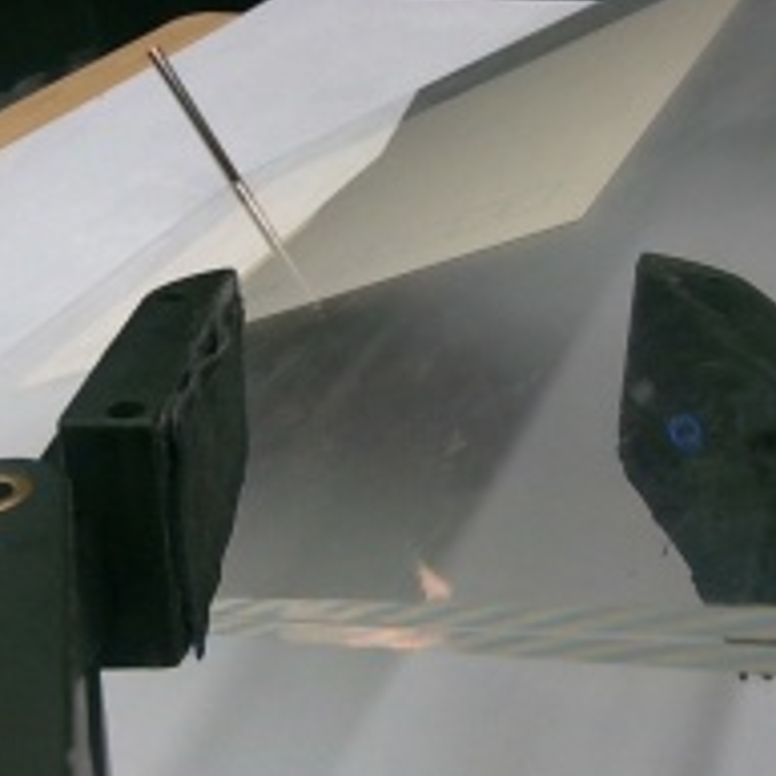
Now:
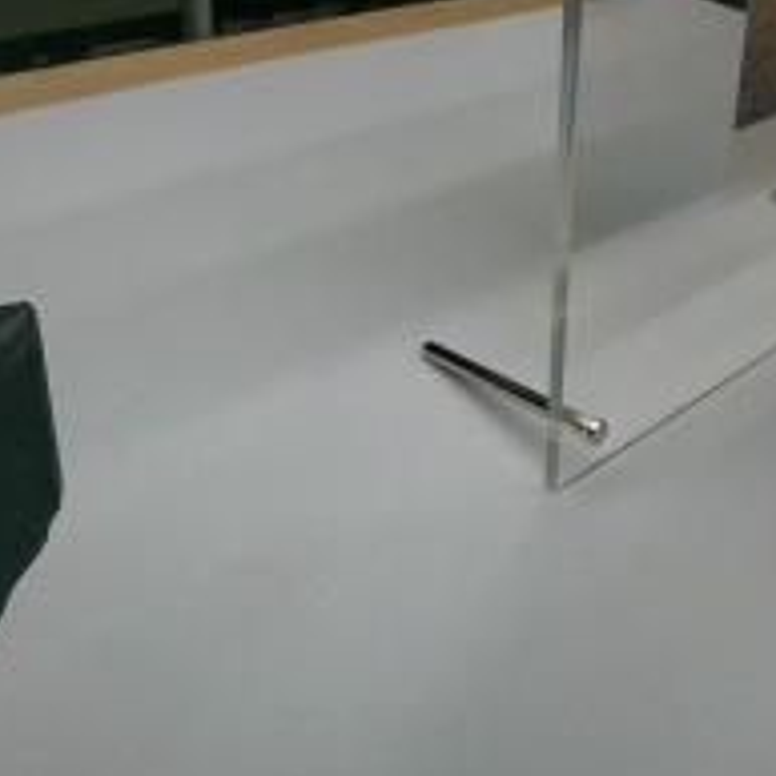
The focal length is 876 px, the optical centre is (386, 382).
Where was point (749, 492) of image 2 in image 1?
[462, 686]
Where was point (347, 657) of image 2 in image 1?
out of view
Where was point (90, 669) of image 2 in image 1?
out of view
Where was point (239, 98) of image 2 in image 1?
out of view
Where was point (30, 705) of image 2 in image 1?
out of view
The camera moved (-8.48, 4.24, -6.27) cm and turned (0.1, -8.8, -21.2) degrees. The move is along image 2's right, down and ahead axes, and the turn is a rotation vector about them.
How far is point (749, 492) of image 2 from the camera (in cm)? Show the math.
In image 1: (462, 686)
Lens distortion: small
With the camera's turn undone = (462, 686) rotated by (-0.1, 8.8, 21.2) degrees = (479, 724)
Disparity in x = 479 − 749 = -270 px
Pixels from centre = 479 − 386 = 93 px
Depth = (focal length × move right − pixels from centre × move ahead) / disparity = (876 × (-8.48) − 93 × (-6.27)) / (-270) = (-7428.48 − (-583.11)) / (-270) = -6845.37 / (-270) = 25.4 cm
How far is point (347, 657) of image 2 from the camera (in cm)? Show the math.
In image 1: out of view, so can't triangulate
Depth ≈ 19.8 cm
